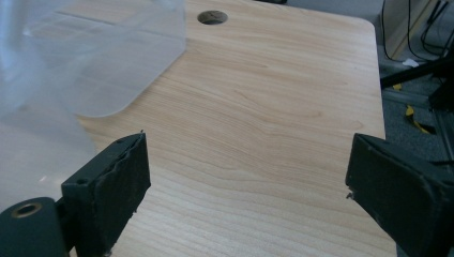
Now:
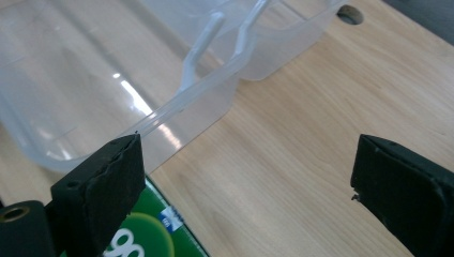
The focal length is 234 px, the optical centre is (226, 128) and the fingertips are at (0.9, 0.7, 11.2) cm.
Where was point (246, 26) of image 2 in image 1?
[3, 40]
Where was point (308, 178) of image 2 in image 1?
[220, 198]
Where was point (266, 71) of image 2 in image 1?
[126, 97]
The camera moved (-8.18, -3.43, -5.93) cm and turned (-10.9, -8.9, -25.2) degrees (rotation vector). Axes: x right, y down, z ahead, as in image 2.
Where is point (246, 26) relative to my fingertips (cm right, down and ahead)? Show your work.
Match in image 1: (3, 40)
Lens distortion: small
Corrected for the turn = (3, 40) rotated by (10.9, 8.9, 25.2) degrees = (106, -84)
Disparity in x = 106 - 246 = -140 px
Pixels from centre = 106 - 226 = -120 px
Depth = (focal length * move right - pixels from centre * move ahead) / disparity = (234 * (-8.18) - (-120) * (-5.93)) / (-140) = (-1914.12 - 711.6) / (-140) = -2625.72 / (-140) = 18.8 cm
Right of the camera = (x - centre x) * depth / focal length = (246 - 226) * 18.8 / 234 = 1.6 cm
Down from the camera = (y - centre y) * depth / focal length = (26 - 128) * 18.8 / 234 = -8.2 cm
From the fingertips = (right, down, depth) - fingertips = (1.6, -8.2, 18.8) - (0.9, 0.7, 11.2) = (0.7, -8.9, 7.6) cm
Between the fingers? no
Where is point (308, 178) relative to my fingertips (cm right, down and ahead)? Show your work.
Match in image 1: (220, 198)
Lens distortion: small
Corrected for the turn = (220, 198) rotated by (10.9, 8.9, 25.2) degrees = (236, 152)
Disparity in x = 236 - 308 = -72 px
Pixels from centre = 236 - 226 = 10 px
Depth = (focal length * move right - pixels from centre * move ahead) / disparity = (234 * (-8.18) - 10 * (-5.93)) / (-72) = (-1914.12 - (-59.3)) / (-72) = -1854.82 / (-72) = 25.8 cm
Right of the camera = (x - centre x) * depth / focal length = (308 - 226) * 25.8 / 234 = 9.0 cm
Down from the camera = (y - centre y) * depth / focal length = (178 - 128) * 25.8 / 234 = 5.5 cm
From the fingertips = (right, down, depth) - fingertips = (9.0, 5.5, 25.8) - (0.9, 0.7, 11.2) = (8.1, 4.8, 14.6) cm
Between the fingers? no
